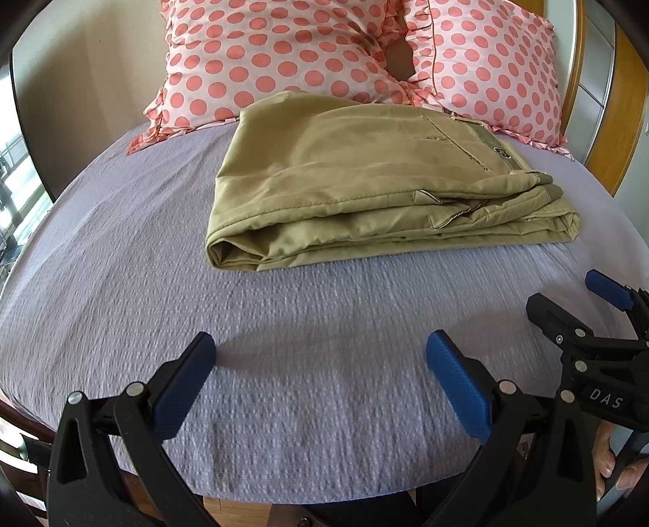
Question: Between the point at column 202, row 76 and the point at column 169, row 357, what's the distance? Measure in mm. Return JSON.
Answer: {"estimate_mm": 387}

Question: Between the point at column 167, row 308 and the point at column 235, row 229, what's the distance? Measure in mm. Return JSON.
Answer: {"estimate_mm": 61}

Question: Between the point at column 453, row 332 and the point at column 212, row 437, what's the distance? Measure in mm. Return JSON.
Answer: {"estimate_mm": 127}

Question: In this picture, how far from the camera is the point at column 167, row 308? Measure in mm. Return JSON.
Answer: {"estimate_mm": 121}

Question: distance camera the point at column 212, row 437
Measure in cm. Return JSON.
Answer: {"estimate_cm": 8.3}

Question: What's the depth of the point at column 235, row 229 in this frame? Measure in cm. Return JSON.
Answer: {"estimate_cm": 12.2}

